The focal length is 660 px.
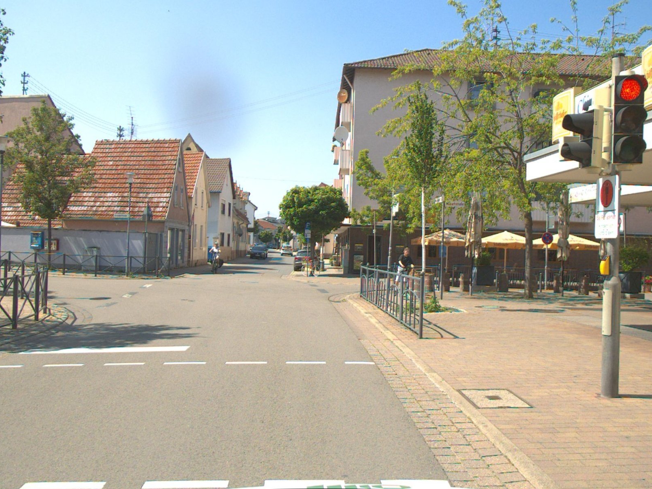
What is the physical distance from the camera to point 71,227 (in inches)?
1521

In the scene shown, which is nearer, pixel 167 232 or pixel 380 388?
pixel 380 388

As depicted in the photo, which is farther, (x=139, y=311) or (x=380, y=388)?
(x=139, y=311)

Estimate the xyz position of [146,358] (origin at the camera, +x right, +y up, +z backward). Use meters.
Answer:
(-2.35, -1.42, -8.60)

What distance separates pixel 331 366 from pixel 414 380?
1.25 m

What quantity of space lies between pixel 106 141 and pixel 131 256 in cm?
1162

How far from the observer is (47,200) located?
32.7m

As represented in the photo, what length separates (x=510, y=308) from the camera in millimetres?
15723

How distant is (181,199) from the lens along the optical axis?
41.3 meters

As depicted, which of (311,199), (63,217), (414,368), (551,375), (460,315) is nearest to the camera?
(551,375)

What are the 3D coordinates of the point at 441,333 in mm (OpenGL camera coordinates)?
(1972, -1439, -11210)

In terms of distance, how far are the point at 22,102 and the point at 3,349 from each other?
43.4m

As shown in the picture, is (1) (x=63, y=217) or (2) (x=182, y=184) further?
(2) (x=182, y=184)

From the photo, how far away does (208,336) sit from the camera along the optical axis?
1107 centimetres

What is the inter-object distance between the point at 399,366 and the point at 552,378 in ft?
6.06

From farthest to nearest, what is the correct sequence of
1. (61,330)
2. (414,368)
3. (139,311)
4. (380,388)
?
(139,311)
(61,330)
(414,368)
(380,388)

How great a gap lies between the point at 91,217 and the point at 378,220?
55.2ft

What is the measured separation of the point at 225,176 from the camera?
60.5 m

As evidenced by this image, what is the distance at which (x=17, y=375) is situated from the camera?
7.63 metres

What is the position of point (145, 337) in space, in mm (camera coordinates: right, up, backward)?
(-3044, -1496, -11098)

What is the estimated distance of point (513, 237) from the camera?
3389 centimetres

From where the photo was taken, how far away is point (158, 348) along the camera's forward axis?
9619 millimetres

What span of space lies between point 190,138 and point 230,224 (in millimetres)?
9989
